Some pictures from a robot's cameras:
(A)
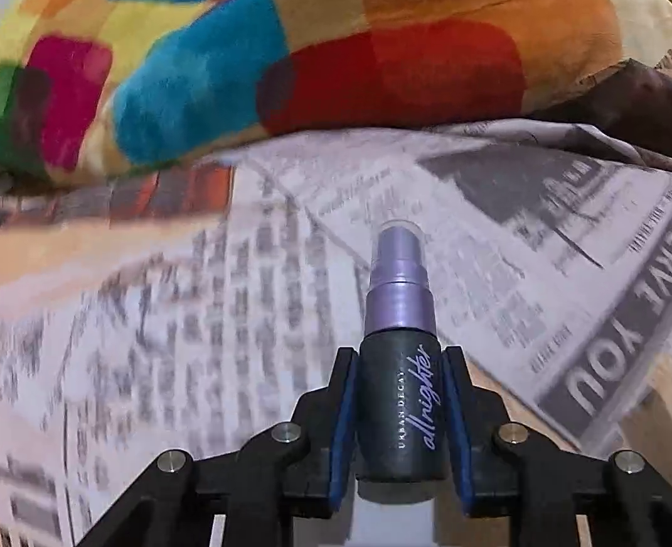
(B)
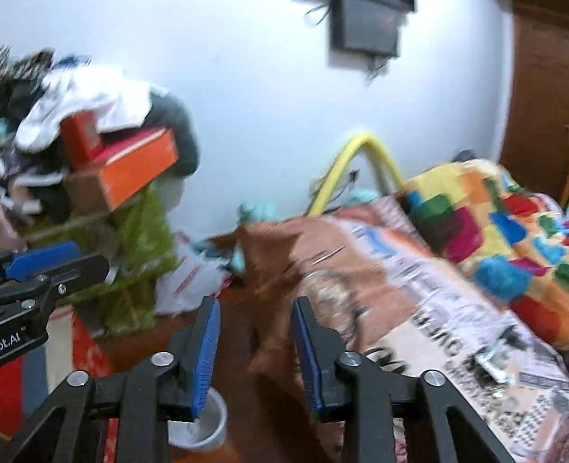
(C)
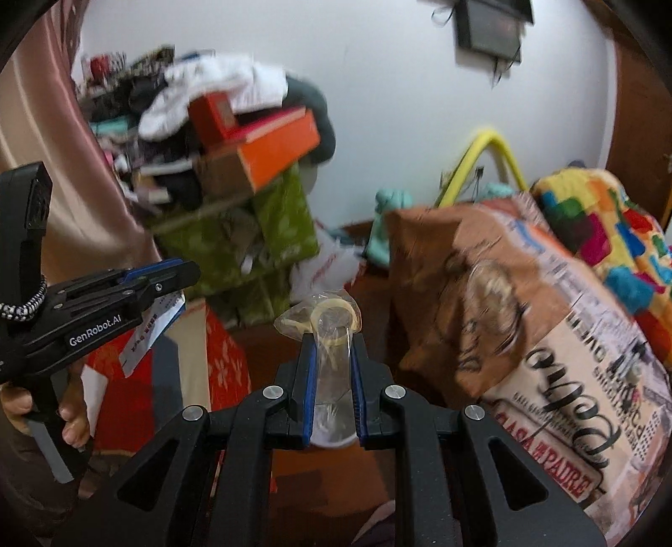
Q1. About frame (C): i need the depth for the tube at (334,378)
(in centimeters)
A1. 12.1

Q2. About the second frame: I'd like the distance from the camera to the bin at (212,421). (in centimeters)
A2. 67.3

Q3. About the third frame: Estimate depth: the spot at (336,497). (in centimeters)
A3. 53.1

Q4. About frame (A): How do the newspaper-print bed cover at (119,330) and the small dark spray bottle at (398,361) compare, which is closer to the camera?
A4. small dark spray bottle

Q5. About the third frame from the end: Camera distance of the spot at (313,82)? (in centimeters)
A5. 20.1

